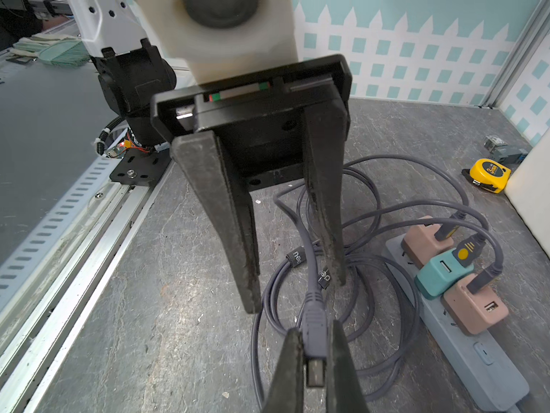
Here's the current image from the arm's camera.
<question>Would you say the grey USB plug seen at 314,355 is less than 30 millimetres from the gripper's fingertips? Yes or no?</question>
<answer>Yes</answer>
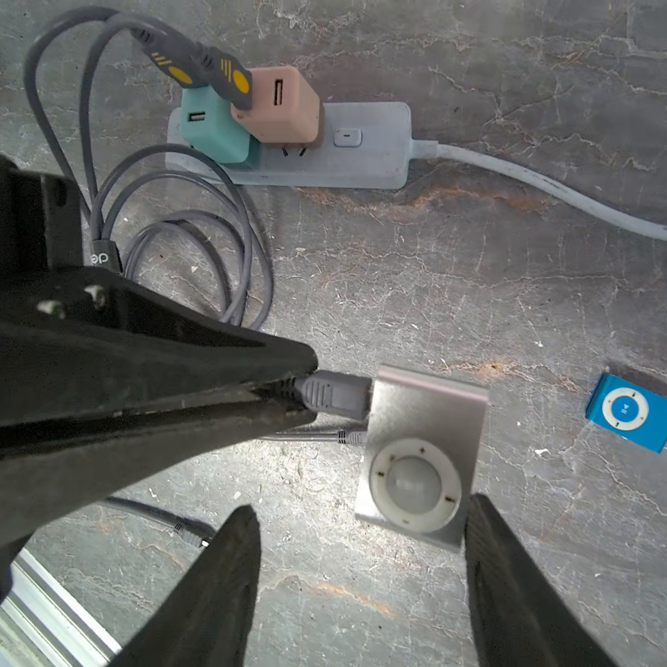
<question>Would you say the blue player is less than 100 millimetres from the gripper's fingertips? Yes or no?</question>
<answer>No</answer>
